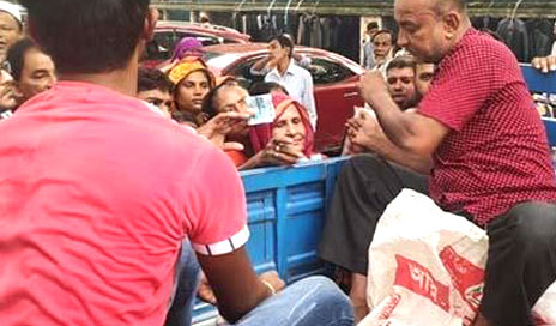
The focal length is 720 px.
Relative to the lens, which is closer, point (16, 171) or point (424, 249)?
point (16, 171)

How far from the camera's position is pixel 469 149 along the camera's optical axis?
2550mm

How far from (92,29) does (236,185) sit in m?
0.38

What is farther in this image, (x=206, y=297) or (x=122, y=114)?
(x=206, y=297)

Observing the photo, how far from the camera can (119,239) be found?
1.22m

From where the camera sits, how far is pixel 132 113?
1274 mm

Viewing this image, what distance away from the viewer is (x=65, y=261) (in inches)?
46.8

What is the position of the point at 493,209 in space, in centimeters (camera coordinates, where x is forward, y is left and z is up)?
(245, -74, -16)

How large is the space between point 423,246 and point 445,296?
19 centimetres

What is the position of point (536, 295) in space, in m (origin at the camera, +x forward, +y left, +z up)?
(2.24, -0.82, -0.42)

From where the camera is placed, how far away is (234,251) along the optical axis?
141cm

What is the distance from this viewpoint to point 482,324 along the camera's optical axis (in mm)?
2316

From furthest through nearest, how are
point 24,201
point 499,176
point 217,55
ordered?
point 217,55, point 499,176, point 24,201

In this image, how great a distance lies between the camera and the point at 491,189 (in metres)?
2.48

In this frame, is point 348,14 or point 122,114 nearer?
point 122,114

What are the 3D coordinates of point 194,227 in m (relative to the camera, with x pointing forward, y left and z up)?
(1.33, 0.15, -0.12)

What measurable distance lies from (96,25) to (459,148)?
63.9 inches

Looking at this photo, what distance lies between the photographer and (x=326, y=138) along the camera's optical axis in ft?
24.2

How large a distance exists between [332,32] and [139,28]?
13.5m

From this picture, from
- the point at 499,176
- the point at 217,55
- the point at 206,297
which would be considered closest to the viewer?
the point at 206,297

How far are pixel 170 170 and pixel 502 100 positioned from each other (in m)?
1.61

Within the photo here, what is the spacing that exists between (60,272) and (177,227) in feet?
0.71

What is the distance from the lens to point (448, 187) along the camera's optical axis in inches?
103
